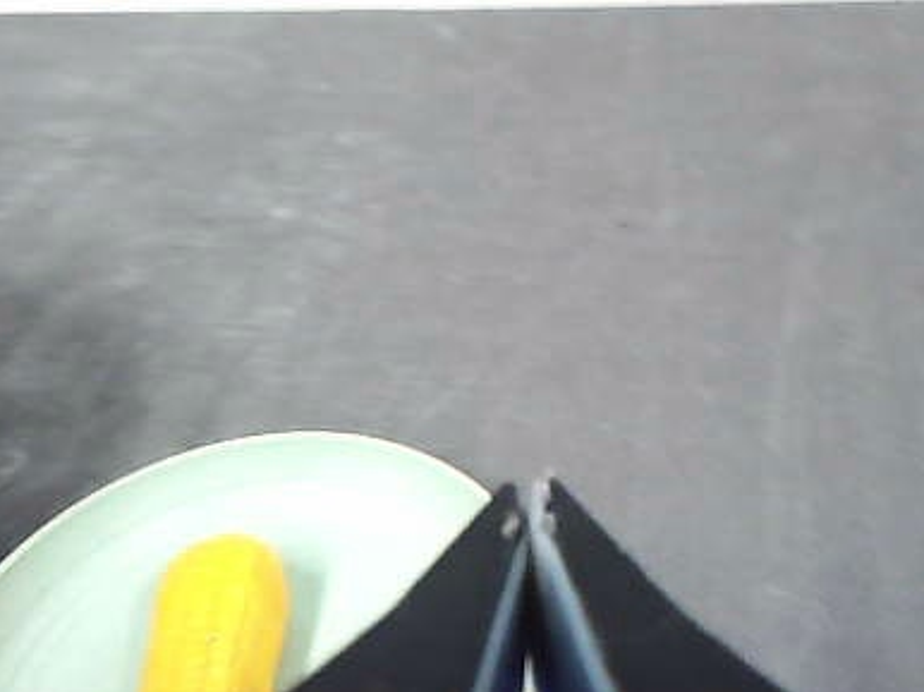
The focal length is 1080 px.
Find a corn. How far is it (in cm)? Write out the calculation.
Position in the image: (216, 623)
Edge pixels: (149, 617), (284, 639)
Apparent span = √((284 − 149)² + (639 − 617)²) = 137 px
Physical span ≈ 4.2 cm
Distance = focal length × physical span ÷ apparent span = 1080 × 4.2 ÷ 137 = 33.1 cm
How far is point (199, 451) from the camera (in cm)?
41.4
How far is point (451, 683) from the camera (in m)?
0.084
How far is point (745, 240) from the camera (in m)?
0.548
